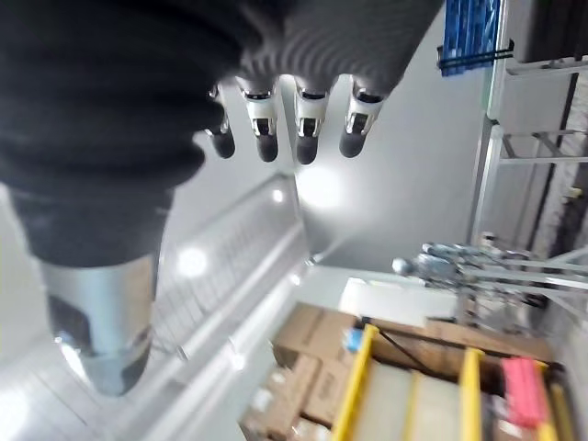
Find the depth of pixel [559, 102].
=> Estimated at 182.1 centimeters.
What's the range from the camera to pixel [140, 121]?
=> It's 6.4 centimeters away.
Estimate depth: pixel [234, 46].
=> That's 7.4 centimeters.
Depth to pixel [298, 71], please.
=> It's roughly 8.1 centimeters from the lens.
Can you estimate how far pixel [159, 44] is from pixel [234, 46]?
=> Roughly 2.0 centimeters.
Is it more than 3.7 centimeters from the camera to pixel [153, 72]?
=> yes
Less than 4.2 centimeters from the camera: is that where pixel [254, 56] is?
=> no
